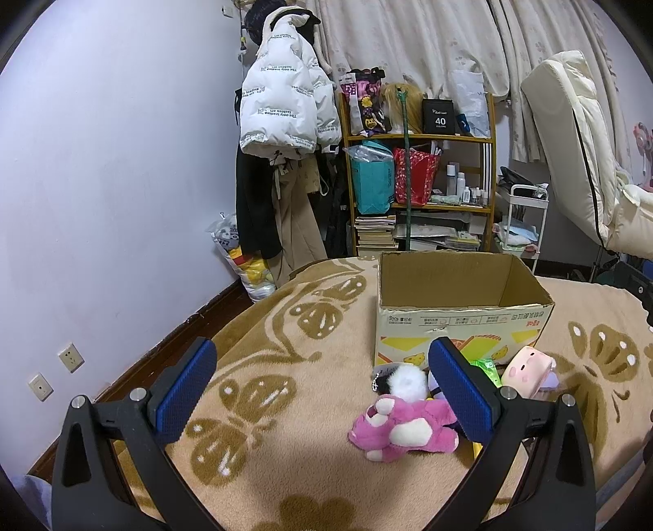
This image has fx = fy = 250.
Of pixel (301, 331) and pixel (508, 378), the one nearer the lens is pixel (508, 378).
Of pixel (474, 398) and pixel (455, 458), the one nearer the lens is pixel (474, 398).
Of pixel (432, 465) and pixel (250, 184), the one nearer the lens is pixel (432, 465).
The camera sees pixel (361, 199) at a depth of 43 in.
